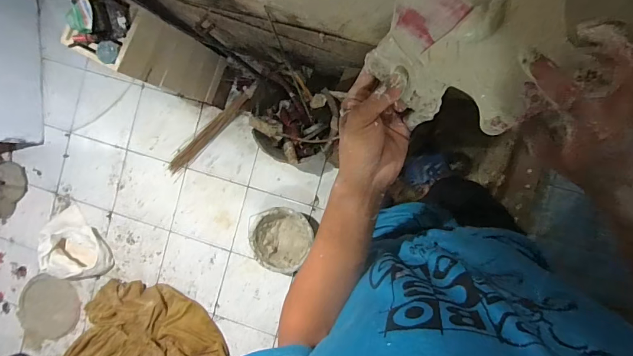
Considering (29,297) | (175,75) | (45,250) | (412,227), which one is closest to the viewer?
(412,227)

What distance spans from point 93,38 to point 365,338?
1.074 m

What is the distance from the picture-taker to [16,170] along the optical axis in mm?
1707

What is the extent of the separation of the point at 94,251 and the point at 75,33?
100.2 cm

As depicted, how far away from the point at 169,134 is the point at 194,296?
2.414 feet

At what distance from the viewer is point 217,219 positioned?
1.625m

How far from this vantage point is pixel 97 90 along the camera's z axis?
1.659m

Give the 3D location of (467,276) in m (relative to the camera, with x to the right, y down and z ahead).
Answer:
(0.147, 0.095, 0.348)

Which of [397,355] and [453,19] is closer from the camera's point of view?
[397,355]

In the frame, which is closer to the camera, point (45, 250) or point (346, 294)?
point (346, 294)

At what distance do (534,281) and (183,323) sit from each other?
162.0 centimetres

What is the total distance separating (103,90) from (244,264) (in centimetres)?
100.4

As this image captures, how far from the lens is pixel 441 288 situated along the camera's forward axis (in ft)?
1.175

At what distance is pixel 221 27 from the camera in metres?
1.123

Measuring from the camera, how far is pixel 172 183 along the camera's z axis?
64.83 inches

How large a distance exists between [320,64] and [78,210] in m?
1.348

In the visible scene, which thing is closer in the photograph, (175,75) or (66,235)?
(175,75)

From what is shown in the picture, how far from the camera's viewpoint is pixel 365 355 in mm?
287

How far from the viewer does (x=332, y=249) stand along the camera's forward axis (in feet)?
1.392

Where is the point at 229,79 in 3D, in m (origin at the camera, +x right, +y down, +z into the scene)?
(-0.368, -0.415, 1.546)

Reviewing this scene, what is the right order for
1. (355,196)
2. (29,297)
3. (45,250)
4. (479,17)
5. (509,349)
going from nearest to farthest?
(509,349)
(479,17)
(355,196)
(45,250)
(29,297)

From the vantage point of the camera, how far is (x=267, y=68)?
4.321 feet

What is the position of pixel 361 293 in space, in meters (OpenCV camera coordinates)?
(0.053, 0.137, 0.429)
